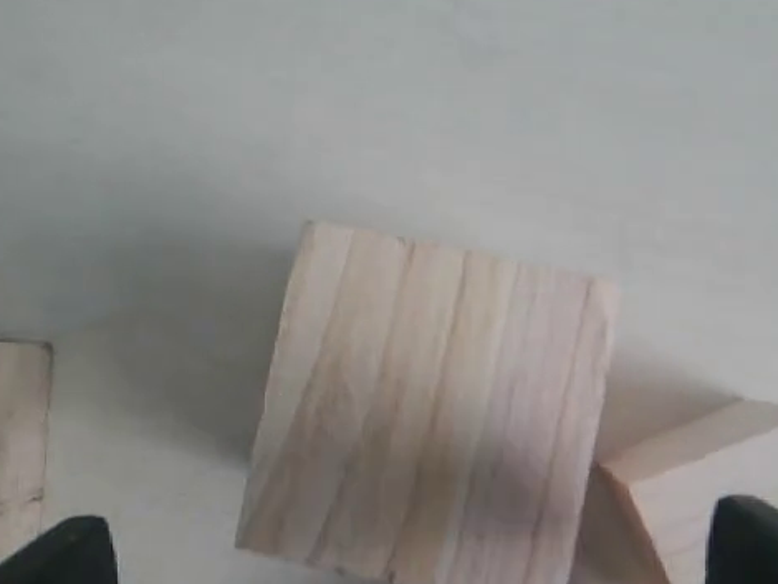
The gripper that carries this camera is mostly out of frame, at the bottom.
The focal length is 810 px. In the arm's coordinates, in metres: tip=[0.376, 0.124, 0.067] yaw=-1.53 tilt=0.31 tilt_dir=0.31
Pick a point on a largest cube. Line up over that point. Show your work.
Largest cube: at (427, 429)
Spot straight below the gripper: (415, 526)
Gap right in the image ~ 0.002 m
Gap up in the image ~ 0.017 m
Image right, in the arm's axes = (cos(yaw), sin(yaw)) = (cos(-1.53), sin(-1.53)) = (0.041, -0.999)
Image up, in the arm's axes = (-sin(yaw), cos(yaw)) = (0.999, 0.041)
Move = gap right * image right + gap up * image up = 0.002 * (0.041, -0.999) + 0.017 * (0.999, 0.041) = (0.017, -0.001) m
Target = tip + move = (0.376, 0.124) + (0.017, -0.001) = (0.393, 0.123) m
Distance to move = sqrt(0.017**2 + (-0.001)**2) = 0.017 m
Lined up before moving (within 0.02 m)? 0.017 < 0.02, so yes
